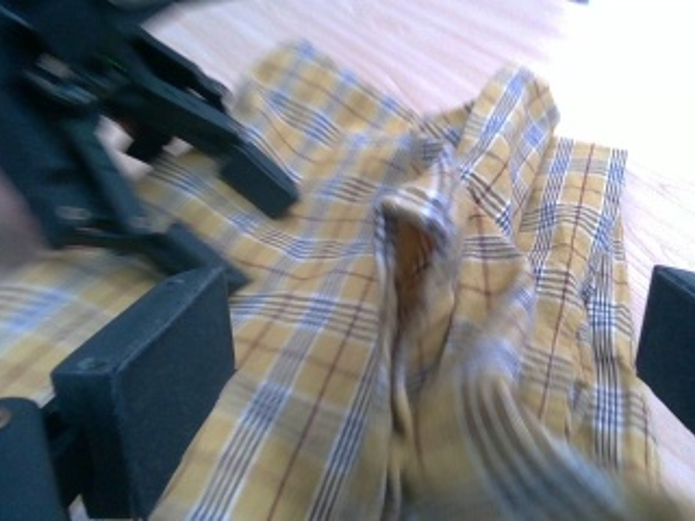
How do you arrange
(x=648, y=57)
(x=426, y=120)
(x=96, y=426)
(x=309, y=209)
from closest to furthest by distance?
(x=96, y=426)
(x=309, y=209)
(x=426, y=120)
(x=648, y=57)

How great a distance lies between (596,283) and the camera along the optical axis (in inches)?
8.63

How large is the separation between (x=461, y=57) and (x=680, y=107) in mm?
172

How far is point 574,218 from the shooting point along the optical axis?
0.235 metres

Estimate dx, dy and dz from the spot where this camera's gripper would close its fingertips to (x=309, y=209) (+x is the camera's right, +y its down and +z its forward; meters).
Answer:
(-0.039, -0.034, 0.144)

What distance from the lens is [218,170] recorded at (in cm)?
23.8

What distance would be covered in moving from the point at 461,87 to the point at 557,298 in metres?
0.212

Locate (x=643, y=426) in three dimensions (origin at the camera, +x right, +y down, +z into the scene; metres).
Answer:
(0.116, 0.065, 0.174)

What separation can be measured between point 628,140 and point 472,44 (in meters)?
0.167

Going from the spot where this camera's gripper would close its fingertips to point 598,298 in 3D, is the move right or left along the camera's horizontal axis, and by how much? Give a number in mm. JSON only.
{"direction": "right", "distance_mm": 100}

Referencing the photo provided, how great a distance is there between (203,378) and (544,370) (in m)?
0.136

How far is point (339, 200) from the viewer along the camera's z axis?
255 mm

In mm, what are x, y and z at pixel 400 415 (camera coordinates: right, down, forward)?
(18, 53, 159)

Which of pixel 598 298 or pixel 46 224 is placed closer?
pixel 46 224

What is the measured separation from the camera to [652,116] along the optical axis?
32.0 centimetres

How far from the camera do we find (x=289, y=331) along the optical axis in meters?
0.190

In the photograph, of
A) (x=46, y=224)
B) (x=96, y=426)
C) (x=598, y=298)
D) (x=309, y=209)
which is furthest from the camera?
(x=309, y=209)

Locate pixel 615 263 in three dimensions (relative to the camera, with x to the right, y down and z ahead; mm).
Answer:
(134, 2, 224)

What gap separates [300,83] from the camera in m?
0.305

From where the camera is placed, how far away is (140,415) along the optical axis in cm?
6.8

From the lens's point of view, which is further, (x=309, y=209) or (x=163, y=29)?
(x=163, y=29)

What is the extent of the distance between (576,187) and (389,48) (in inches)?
8.93

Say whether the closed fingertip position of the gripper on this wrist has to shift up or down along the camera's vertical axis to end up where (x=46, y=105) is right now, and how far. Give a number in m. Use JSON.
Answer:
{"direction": "up", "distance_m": 0.061}

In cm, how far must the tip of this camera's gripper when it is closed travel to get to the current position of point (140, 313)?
6.1

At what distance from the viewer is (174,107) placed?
0.209m

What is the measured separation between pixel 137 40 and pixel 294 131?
0.104 meters
